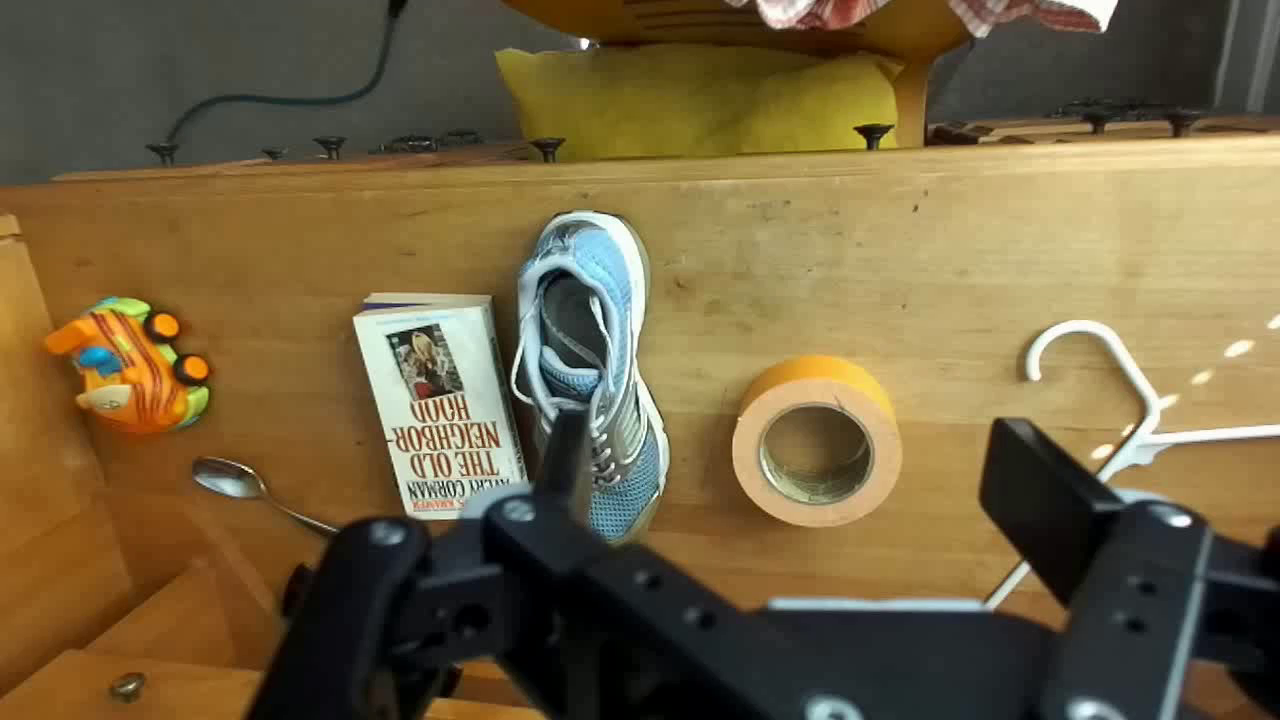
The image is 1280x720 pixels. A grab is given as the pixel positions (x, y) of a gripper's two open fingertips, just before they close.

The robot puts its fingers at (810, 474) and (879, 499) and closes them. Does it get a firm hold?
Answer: No

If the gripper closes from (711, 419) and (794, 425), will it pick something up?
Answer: Yes

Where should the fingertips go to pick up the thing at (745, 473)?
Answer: [[847, 436], [911, 435]]

